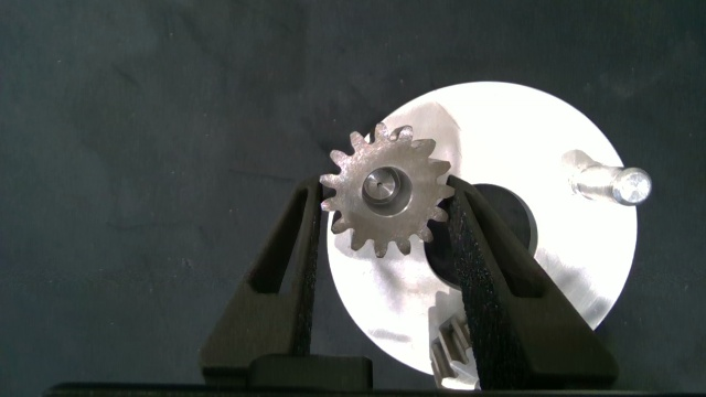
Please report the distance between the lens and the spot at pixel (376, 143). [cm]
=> 10.7 centimeters
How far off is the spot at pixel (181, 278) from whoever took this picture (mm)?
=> 173 millimeters
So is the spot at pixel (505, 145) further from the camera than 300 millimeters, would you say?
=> nope
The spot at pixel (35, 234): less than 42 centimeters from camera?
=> yep
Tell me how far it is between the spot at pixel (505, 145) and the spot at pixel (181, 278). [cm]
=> 16.2 centimeters
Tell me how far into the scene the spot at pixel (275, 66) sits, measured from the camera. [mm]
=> 158 millimeters
